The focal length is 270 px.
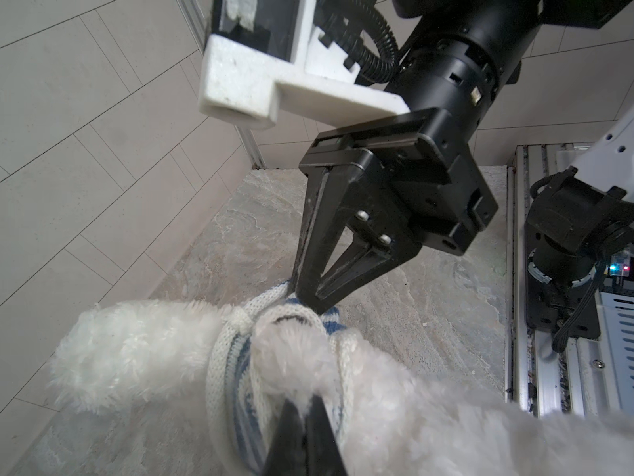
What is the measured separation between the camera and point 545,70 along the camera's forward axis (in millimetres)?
532

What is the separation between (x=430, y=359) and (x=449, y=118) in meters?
0.361

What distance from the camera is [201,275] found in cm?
62.6

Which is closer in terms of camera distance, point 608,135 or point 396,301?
point 608,135

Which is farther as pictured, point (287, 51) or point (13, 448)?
point (13, 448)

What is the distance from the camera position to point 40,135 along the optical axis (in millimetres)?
457

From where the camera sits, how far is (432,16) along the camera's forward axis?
15.4 centimetres

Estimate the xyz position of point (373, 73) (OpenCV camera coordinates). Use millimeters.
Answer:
(29, -79, 143)

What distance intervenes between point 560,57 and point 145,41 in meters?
0.828

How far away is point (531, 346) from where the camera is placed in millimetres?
369

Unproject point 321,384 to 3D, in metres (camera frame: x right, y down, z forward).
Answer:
(0.001, 0.050, 0.094)

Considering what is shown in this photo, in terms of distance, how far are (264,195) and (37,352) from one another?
1.919 feet

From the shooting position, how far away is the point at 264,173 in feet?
2.840

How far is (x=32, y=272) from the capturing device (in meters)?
0.458

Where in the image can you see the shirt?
(232, 371)

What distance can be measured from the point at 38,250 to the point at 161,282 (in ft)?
0.793

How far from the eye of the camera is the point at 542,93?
55.6 centimetres

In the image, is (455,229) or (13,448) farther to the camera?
(13,448)
